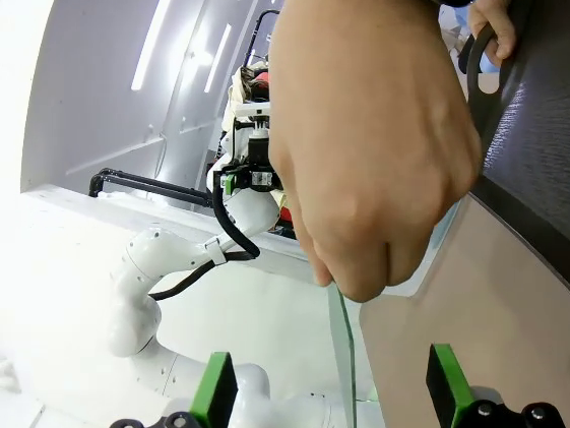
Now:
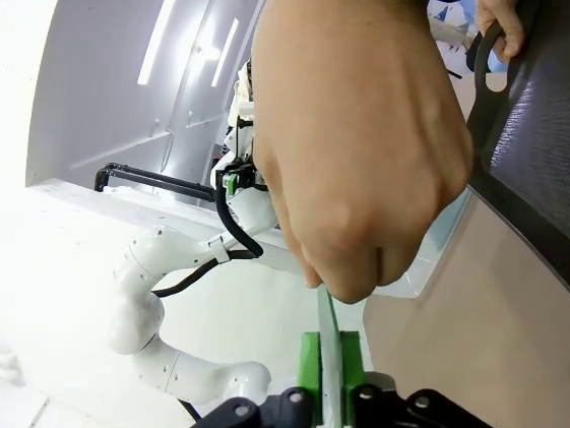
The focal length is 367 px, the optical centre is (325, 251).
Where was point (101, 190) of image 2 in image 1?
[95, 196]
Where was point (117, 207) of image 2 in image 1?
[112, 213]
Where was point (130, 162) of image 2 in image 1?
[124, 167]
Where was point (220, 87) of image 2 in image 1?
[213, 93]
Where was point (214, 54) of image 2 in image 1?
[207, 59]
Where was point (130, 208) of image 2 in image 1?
[125, 214]
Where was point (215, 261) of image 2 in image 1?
[212, 263]
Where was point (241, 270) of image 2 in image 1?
[236, 273]
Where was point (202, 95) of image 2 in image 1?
[195, 100]
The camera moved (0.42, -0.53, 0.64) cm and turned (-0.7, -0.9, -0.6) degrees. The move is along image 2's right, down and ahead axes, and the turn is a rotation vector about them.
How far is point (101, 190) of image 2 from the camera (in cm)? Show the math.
In image 1: (95, 196)
Lens distortion: too large to triangulate
Depth ≈ 191.0 cm
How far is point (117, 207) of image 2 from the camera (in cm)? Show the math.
In image 1: (112, 213)
Lens distortion: too large to triangulate
Depth ≈ 179.1 cm
